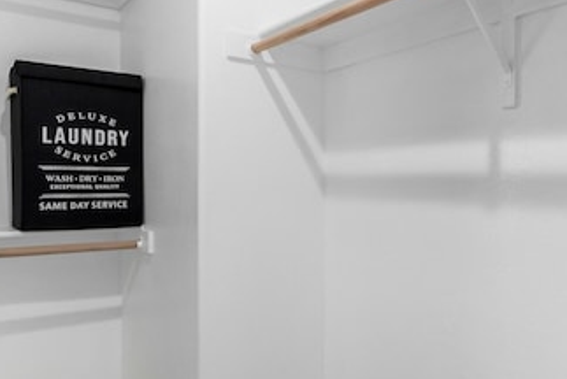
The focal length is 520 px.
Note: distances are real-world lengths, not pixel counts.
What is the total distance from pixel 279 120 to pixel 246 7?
0.38 m

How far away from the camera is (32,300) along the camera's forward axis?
2.13m

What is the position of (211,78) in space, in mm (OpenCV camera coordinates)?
(-217, -348, 1668)

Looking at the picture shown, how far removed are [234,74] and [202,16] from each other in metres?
0.20

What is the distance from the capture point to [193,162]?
5.49 ft

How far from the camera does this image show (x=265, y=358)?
177 centimetres

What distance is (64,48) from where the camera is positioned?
7.11ft

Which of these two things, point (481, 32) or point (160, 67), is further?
point (160, 67)

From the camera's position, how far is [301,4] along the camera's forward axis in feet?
6.05

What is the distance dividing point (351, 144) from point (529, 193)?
0.68m

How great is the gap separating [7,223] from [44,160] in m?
0.42

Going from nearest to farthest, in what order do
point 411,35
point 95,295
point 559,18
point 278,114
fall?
point 559,18, point 411,35, point 278,114, point 95,295

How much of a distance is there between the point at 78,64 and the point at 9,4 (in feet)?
0.98

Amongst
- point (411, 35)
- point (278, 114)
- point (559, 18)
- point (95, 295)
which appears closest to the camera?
point (559, 18)

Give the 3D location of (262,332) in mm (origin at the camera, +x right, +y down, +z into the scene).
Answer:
(-63, 475, 1763)

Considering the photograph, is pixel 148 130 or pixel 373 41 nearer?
pixel 373 41

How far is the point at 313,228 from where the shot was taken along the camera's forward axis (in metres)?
1.86

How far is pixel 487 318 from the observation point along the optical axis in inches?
51.5

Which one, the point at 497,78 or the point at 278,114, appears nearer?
the point at 497,78

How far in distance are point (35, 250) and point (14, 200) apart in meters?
0.20

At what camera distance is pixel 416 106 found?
4.93 ft

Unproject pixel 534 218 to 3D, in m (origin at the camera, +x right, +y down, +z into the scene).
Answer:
(0.60, 0.07, 1.19)

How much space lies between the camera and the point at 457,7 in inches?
53.2
